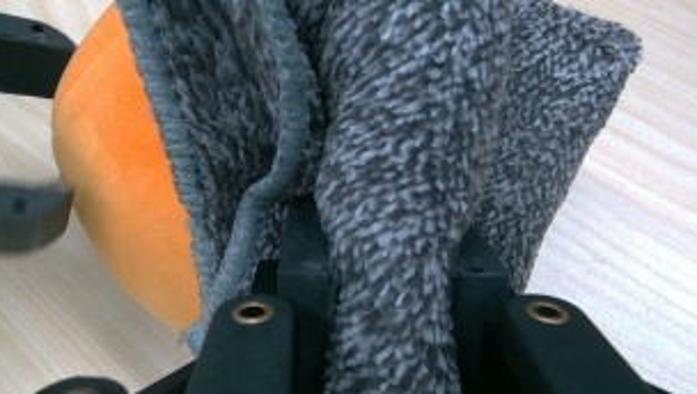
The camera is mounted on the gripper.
<question>What's the spatial distance between the grey cloth @ column 393, row 99 and pixel column 49, row 227?
A: 0.024 m B: 0.012 m C: 0.050 m D: 0.103 m</question>
<answer>D</answer>
<question>Estimate how far from the lens pixel column 33, row 10 is.
A: 1.037 m B: 0.656 m C: 0.415 m D: 0.263 m</question>
<answer>D</answer>
<question>Guess how far the grey cloth @ column 393, row 99 is from the lens.
A: 0.027 m B: 0.075 m C: 0.045 m</question>
<answer>B</answer>
<question>Less than 0.05 m from the camera: is that where pixel column 551, row 62 is?
A: Yes B: No</question>
<answer>B</answer>
<question>Estimate depth: pixel column 473, row 269.
A: 0.038 m B: 0.019 m C: 0.077 m D: 0.156 m</question>
<answer>C</answer>
<question>What's the depth of pixel column 393, row 76 in this frame?
A: 0.053 m B: 0.106 m C: 0.075 m D: 0.037 m</question>
<answer>C</answer>
<question>I'm trying to figure out if pixel column 49, row 227 or pixel column 679, row 163 is closer to the camera. Which?
A: pixel column 679, row 163 B: pixel column 49, row 227</question>
<answer>B</answer>
<question>How far is pixel column 629, row 296 from me, looking through this camera?
A: 0.460 m B: 0.191 m C: 0.296 m D: 0.123 m</question>
<answer>B</answer>
